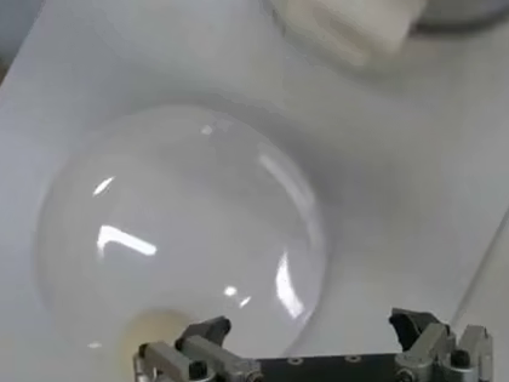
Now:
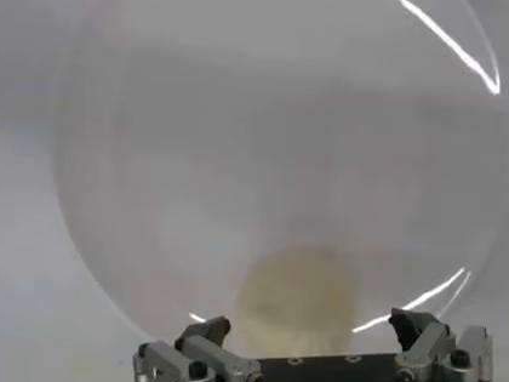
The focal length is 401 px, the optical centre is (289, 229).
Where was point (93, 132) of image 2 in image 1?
[69, 195]
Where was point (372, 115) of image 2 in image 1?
[248, 238]
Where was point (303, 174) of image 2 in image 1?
[194, 260]
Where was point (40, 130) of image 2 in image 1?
[35, 182]
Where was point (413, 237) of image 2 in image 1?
[250, 319]
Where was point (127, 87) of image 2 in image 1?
[100, 175]
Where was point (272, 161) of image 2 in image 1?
[176, 247]
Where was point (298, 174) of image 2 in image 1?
[191, 259]
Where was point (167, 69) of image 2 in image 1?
[129, 172]
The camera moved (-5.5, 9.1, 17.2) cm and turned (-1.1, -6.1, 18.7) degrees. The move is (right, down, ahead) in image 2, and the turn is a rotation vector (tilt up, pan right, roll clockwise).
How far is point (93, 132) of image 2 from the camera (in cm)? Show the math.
In image 1: (69, 195)
Lens distortion: small
Corrected for the turn = (69, 195) rotated by (1.1, 6.1, -18.7) degrees = (120, 251)
Shift in y = 251 - 132 = 119 px
Pixels from centre = 251 - 229 = 22 px
Depth = (focal length * move down - pixels from centre * move ahead) / shift = (401 * 9.1 - 22 * 17.2) / 119 = (3649.1 - 378.4) / 119 = 3270.7 / 119 = 27.5 cm
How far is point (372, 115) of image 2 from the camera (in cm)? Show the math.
In image 1: (248, 238)
Lens distortion: small
Corrected for the turn = (248, 238) rotated by (1.1, 6.1, -18.7) degrees = (294, 236)
Shift in y = 236 - 115 = 121 px
Pixels from centre = 236 - 229 = 7 px
Depth = (focal length * move down - pixels from centre * move ahead) / shift = (401 * 9.1 - 7 * 17.2) / 121 = (3649.1 - 120.4) / 121 = 3528.7 / 121 = 29.2 cm
